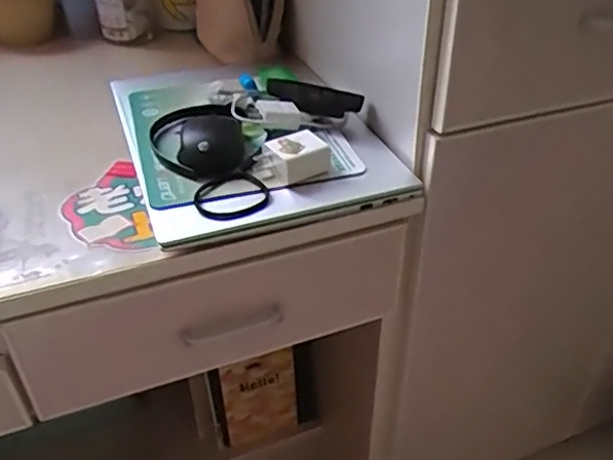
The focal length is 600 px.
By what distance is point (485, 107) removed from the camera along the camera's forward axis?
559 millimetres

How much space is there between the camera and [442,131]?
0.552 meters

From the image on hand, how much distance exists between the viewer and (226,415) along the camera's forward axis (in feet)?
3.348

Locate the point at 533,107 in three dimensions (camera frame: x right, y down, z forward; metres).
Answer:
(0.231, -0.125, 0.599)

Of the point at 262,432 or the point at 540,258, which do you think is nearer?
the point at 540,258

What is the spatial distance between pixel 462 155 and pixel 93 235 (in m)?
0.372

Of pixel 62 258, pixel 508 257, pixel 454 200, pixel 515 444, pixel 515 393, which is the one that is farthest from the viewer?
pixel 515 444

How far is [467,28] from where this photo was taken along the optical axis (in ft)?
1.596

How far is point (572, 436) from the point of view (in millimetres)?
1050

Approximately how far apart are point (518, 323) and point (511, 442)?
0.318 m

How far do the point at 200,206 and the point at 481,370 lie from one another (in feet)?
1.575

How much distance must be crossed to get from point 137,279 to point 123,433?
70.3 centimetres

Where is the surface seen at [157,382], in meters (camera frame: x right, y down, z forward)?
(-0.146, 0.150, 0.596)

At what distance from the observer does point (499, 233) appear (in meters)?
0.719

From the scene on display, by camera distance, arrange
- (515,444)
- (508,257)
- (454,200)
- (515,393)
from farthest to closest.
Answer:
(515,444)
(515,393)
(508,257)
(454,200)

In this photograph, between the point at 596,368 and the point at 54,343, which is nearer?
the point at 54,343

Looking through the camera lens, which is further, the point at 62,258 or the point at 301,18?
the point at 301,18

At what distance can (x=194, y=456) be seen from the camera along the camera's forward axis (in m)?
1.061

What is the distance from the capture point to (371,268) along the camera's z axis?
2.060 ft

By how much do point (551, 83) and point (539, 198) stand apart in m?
0.167

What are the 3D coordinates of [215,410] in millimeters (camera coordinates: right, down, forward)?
(-153, 302, 1012)

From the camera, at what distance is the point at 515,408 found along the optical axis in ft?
3.004

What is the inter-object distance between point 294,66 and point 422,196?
0.291 m
